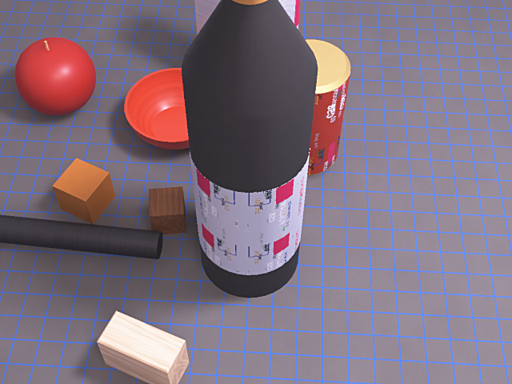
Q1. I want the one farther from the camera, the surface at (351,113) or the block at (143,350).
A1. the surface at (351,113)

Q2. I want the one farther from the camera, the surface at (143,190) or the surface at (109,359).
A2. the surface at (143,190)

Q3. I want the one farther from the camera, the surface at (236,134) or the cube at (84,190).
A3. the cube at (84,190)

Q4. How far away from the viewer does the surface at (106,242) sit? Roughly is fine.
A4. 636 mm

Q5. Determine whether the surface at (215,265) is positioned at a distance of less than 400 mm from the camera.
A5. no

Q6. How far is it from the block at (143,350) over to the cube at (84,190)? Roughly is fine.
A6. 171 mm

